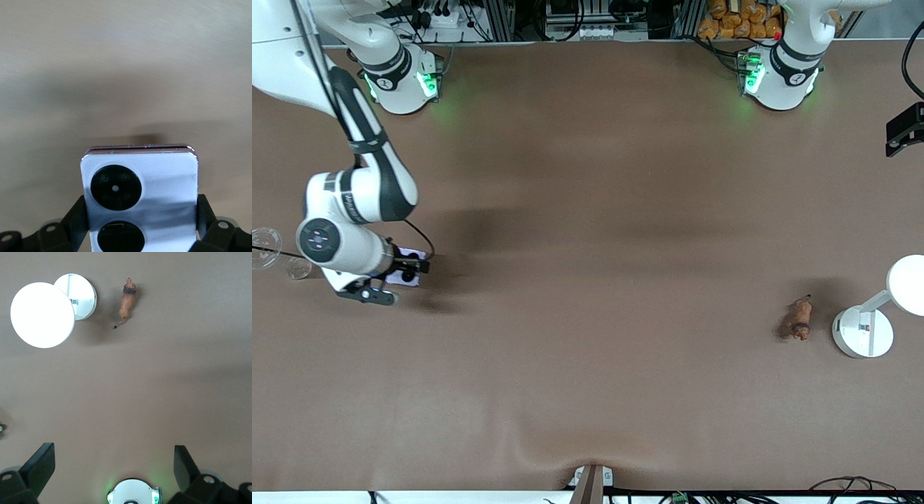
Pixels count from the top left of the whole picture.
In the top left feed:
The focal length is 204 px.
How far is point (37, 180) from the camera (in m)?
0.19
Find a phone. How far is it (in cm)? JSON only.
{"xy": [139, 183], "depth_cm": 12.7}
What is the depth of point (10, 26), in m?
0.15
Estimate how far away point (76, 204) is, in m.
0.14
